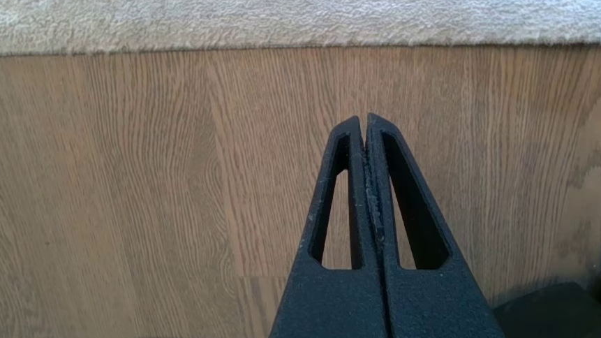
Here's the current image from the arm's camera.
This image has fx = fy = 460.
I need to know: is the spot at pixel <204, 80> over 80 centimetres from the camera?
No.
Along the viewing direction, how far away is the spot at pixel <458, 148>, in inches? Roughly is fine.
18 inches.
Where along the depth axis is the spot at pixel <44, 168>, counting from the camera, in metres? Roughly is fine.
0.52 metres.
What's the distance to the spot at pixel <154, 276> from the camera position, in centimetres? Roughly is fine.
58 centimetres.
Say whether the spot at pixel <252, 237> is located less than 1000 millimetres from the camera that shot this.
Yes.
